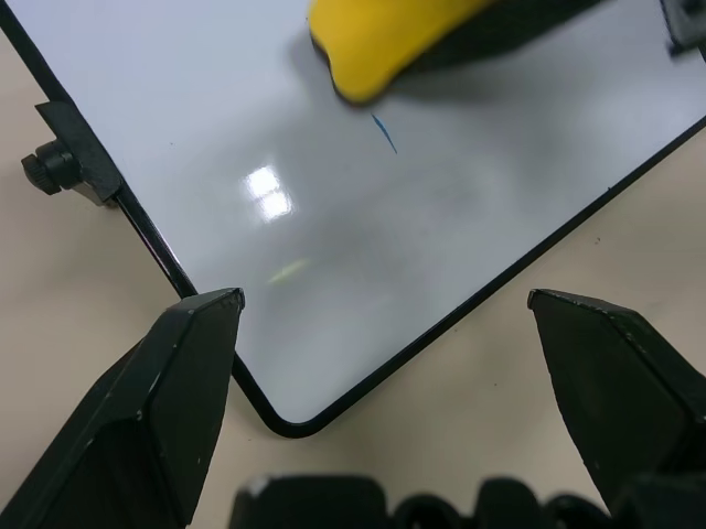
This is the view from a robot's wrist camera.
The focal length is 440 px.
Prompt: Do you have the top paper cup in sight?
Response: No.

Prompt: Distance, the surface at (460, 248) to the surface at (388, 316), in metres? Reply in plain English.
Response: Best guess: 0.039 meters.

Prompt: Given the surface at (612, 475) and the surface at (160, 24), return the one farther from the camera. Reply in plain English.
Response: Farther: the surface at (160, 24)

Prompt: need distance the surface at (641, 322) to the small black knob seen at (51, 172)
I need it in metres. Reply in plain English.
Response: approx 0.151 meters

